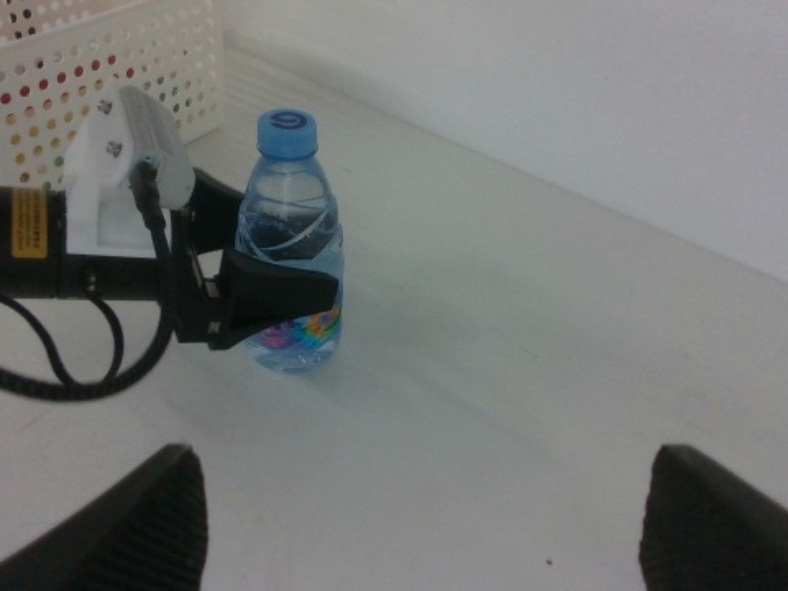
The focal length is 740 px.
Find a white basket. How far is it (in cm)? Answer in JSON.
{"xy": [17, 58], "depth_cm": 49.4}
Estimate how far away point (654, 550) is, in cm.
11.5
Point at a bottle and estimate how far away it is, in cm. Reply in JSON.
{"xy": [289, 230], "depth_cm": 39.4}
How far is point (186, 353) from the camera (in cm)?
47.2
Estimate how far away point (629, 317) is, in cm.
53.3
